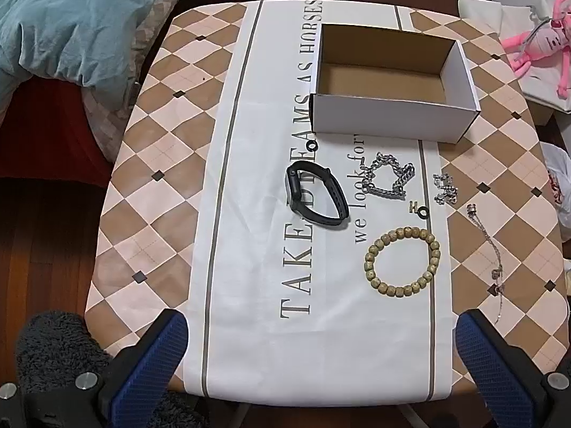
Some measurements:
Question: Could you estimate how far the pink plush toy at x=561, y=33 is from the camera? Tell me briefly.
Answer: I'd say 62.7 cm.

Question: Not the length, the width: how wide is the black wristband at x=291, y=177? Tell me briefly.
Answer: About 5.6 cm, judging by the image.

Question: Which is the more faraway one, the black wristband at x=291, y=177 or the box at x=389, y=83? Tell me briefly.
Answer: It would be the box.

Question: Measure the straight-line distance from the black wristband at x=291, y=177 to the pink plush toy at x=561, y=33. Tell me briefly.
Answer: Somewhere around 91.6 cm.

